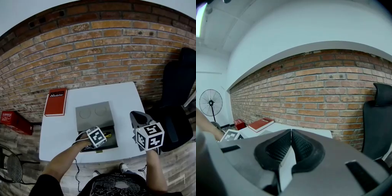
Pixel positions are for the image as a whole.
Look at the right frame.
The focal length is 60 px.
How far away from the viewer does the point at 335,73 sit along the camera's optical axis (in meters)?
0.376

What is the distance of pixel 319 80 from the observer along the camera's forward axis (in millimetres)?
428

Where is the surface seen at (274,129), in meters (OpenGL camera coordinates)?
(-0.186, -0.296, -0.491)

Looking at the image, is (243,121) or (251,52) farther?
(243,121)

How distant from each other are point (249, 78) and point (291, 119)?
934mm

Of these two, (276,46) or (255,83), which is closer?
(276,46)

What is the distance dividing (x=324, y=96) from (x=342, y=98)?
150 mm

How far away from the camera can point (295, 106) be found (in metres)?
0.519

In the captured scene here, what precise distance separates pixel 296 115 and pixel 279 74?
0.438 meters

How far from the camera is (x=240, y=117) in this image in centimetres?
108.7

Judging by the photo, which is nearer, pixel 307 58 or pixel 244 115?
pixel 307 58

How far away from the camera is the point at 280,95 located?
576 millimetres

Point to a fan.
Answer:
[210, 103]

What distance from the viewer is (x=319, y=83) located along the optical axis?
431 millimetres

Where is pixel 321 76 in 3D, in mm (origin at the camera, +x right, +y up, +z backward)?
(220, 172, -419)

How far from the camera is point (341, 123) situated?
0.374 m

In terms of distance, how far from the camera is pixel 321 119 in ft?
1.439

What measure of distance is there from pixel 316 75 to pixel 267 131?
616mm
